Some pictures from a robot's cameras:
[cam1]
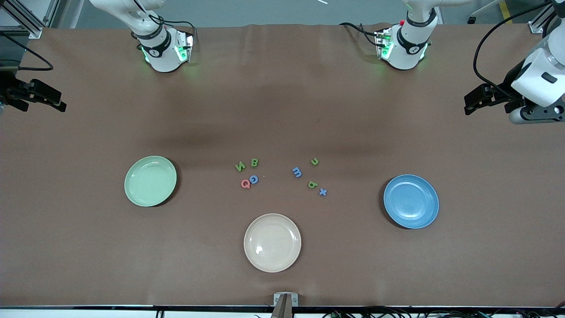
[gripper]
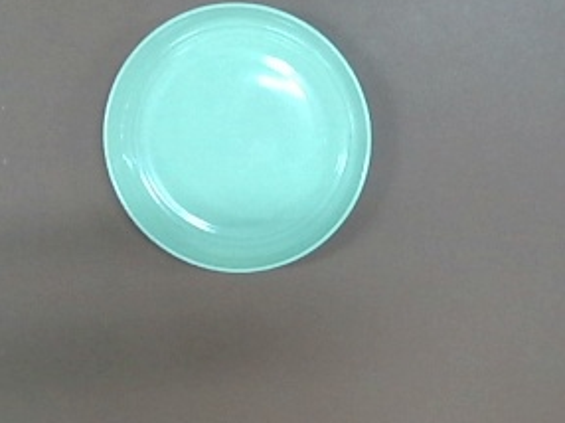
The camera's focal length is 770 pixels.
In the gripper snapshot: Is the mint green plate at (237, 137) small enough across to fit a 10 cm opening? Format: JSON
{"value": false}
